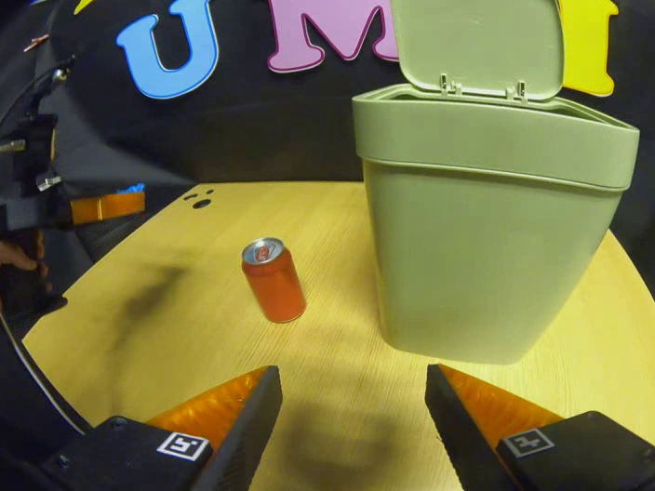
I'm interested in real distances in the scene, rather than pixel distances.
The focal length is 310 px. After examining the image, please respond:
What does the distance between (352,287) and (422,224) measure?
0.248 m

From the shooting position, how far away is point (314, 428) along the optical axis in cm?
25.0

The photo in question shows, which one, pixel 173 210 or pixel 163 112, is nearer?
pixel 163 112

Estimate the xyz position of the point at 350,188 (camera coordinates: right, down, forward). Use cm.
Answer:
(5.3, -15.5, 70.1)

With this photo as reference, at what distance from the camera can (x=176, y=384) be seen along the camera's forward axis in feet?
1.025

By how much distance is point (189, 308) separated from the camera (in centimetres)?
43.3

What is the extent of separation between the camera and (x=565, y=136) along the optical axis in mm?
110

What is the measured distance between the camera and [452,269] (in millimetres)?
206

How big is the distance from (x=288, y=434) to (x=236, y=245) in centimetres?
41.3

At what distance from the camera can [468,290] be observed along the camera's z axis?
21.3cm

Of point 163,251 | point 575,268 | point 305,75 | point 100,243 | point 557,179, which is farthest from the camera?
point 100,243

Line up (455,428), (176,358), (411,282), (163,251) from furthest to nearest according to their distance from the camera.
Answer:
1. (163,251)
2. (176,358)
3. (411,282)
4. (455,428)

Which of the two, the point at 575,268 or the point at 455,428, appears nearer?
the point at 455,428

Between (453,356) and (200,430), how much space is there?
27.8 cm

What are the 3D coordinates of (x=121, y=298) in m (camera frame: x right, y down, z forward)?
(-0.397, 0.112, 0.467)

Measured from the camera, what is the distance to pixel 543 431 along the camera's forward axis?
0.057 m

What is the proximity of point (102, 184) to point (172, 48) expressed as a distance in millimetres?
516

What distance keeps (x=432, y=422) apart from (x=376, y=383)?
0.258ft

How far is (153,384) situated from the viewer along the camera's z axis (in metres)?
0.312

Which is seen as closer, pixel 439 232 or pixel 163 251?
pixel 439 232

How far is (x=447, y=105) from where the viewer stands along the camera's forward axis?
0.433 feet

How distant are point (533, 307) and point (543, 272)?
44mm

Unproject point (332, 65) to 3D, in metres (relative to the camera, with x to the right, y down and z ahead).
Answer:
(0.002, -0.377, 0.462)
